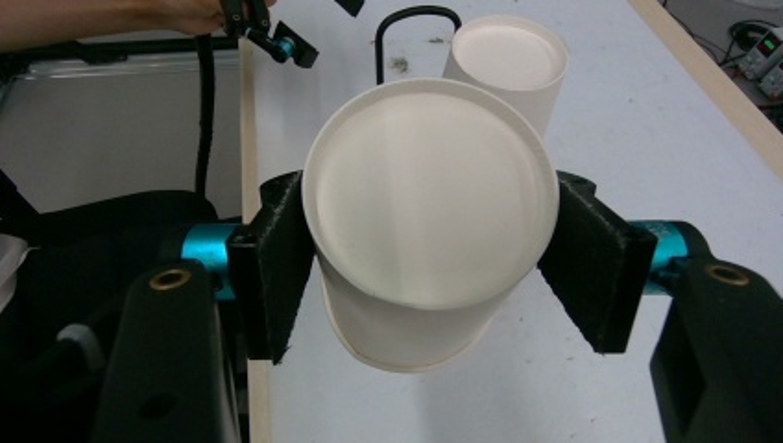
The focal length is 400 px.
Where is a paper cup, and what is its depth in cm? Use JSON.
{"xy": [431, 179], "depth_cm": 10.0}
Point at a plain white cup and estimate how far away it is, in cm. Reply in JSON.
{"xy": [506, 59], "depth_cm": 18.1}
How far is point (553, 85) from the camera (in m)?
0.17
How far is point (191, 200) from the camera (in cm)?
60.1
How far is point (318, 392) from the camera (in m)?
0.28
